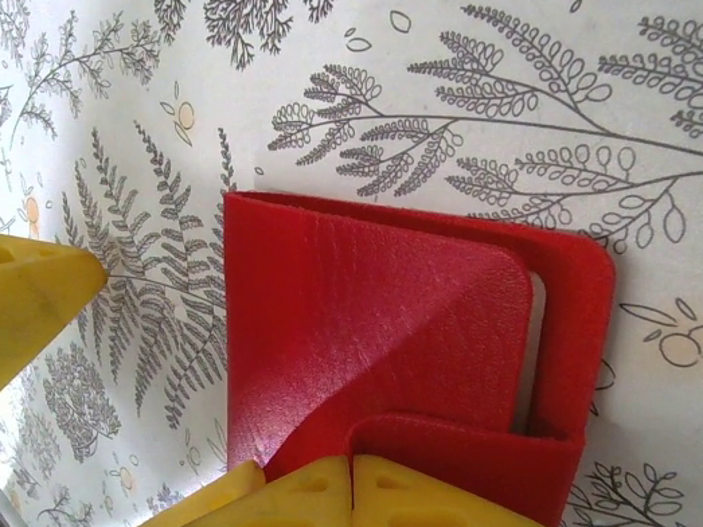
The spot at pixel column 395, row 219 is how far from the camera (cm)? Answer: 10.3 cm
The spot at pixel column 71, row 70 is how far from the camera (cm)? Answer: 18.7 cm
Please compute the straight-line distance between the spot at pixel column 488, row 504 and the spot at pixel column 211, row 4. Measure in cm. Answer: 12.9 cm
